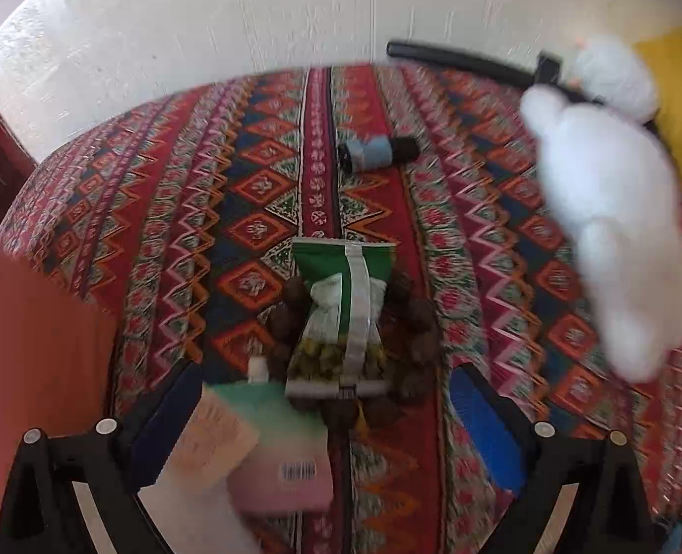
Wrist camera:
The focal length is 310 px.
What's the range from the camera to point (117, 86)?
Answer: 32.1 cm
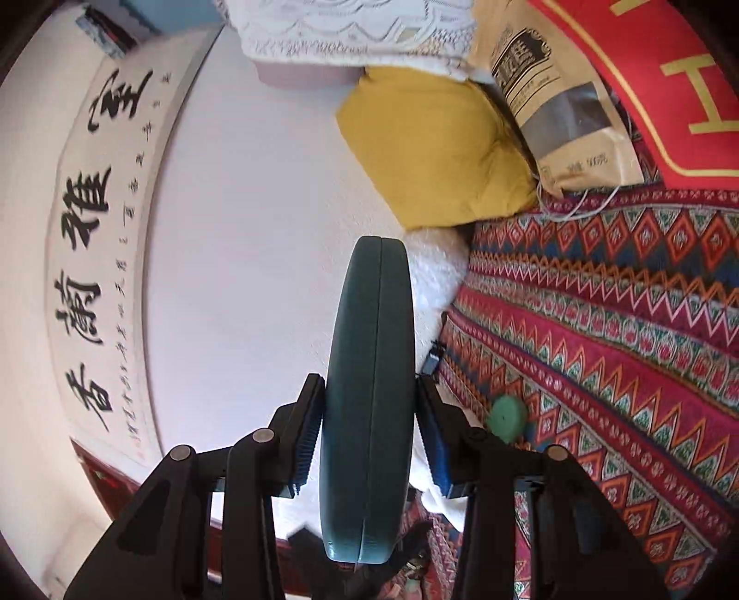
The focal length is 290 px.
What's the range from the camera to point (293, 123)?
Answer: 55.4 cm
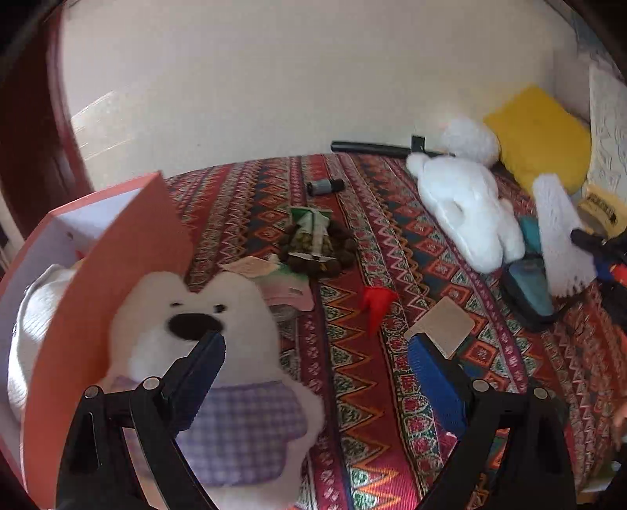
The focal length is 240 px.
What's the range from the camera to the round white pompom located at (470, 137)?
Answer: 47.2 cm
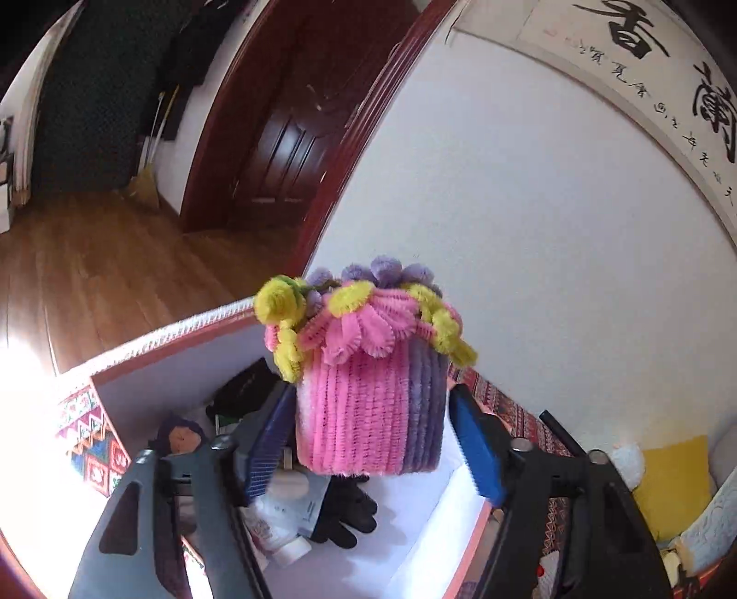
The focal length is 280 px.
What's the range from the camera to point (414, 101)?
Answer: 57.5 cm
